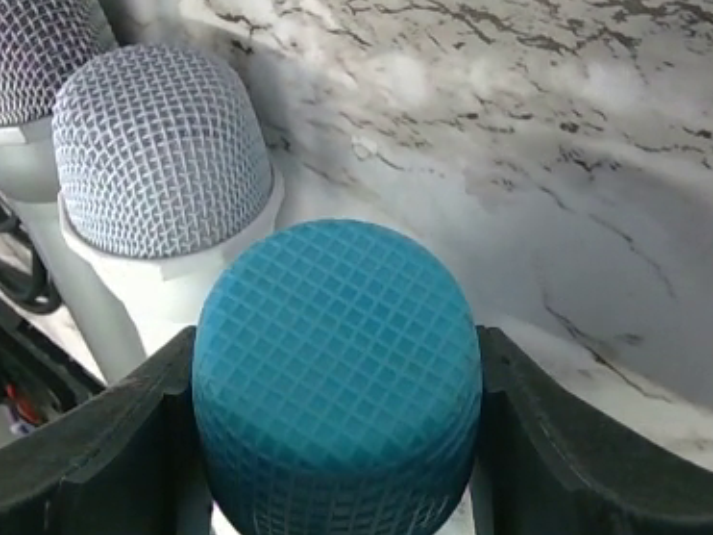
**Question:** How is the blue mic positioned relative to the gripper's fingertips? Answer with x, y, z in inches, where the camera axes are x right, y down, z forward.
**Answer:** (0.0, -0.2, -1.5)

**Question:** Find the displacement vector from the gripper fingertips to the silver microphone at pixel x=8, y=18, in inches, with components along the camera axes, x right, y down, z forward.
**Answer:** (-2.9, -2.7, 0.5)

